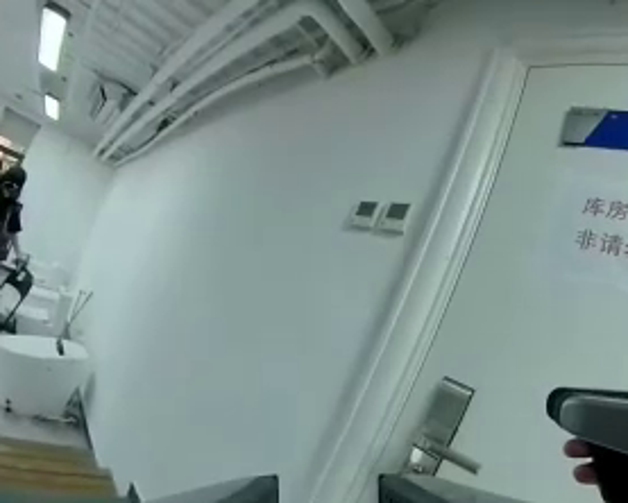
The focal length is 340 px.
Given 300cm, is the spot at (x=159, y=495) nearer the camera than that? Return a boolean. true
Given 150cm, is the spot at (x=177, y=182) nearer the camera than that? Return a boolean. false
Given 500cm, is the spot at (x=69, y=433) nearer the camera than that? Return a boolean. true
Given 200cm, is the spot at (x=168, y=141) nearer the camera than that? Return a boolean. false
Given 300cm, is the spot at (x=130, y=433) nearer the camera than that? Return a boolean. true
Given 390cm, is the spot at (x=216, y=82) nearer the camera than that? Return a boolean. true
